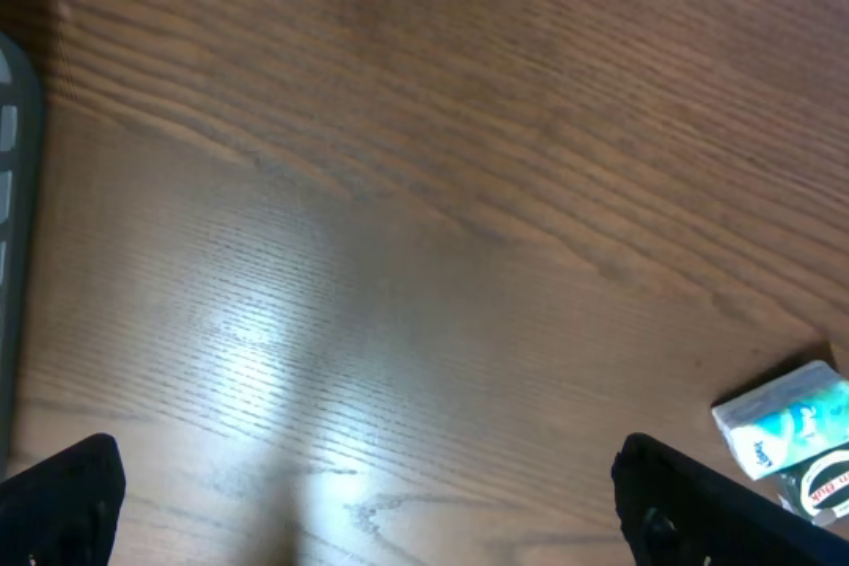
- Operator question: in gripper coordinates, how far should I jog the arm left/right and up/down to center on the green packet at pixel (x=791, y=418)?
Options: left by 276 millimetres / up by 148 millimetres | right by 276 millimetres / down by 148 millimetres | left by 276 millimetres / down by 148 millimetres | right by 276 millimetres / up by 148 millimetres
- right by 276 millimetres / down by 148 millimetres
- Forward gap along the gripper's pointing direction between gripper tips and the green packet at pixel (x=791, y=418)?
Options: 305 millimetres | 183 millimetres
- 183 millimetres
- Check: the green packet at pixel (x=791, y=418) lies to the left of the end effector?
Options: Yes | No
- No
